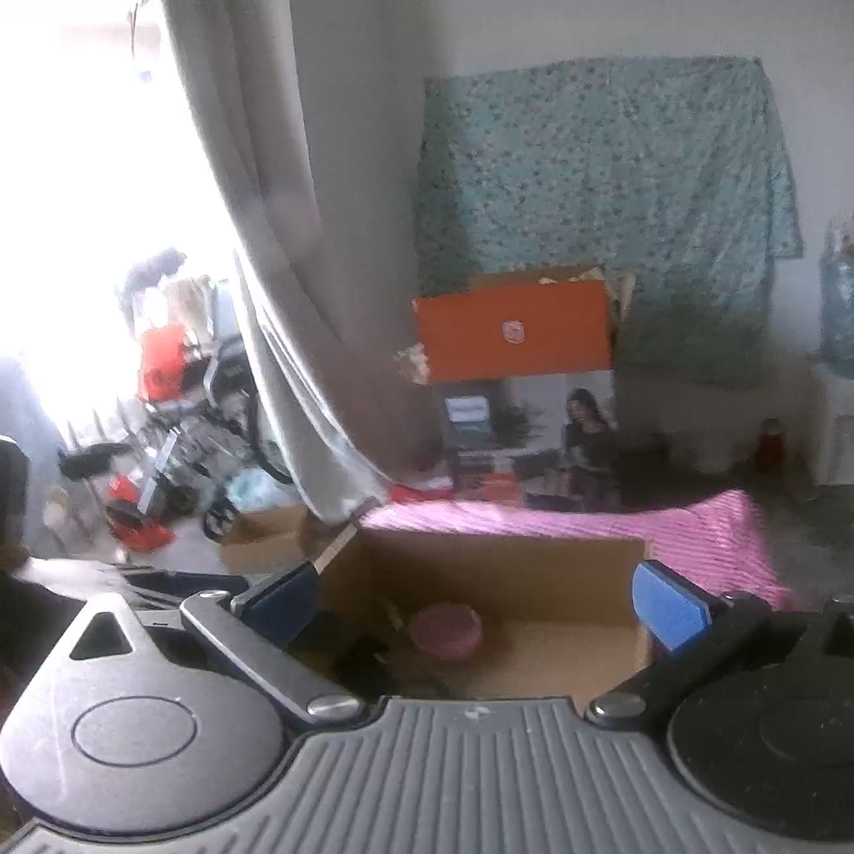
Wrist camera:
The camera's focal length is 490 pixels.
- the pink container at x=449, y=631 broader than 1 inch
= Yes
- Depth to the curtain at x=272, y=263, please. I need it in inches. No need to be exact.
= 46
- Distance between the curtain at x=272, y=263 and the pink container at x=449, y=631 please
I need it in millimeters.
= 1098
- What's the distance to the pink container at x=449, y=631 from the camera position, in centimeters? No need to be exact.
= 46
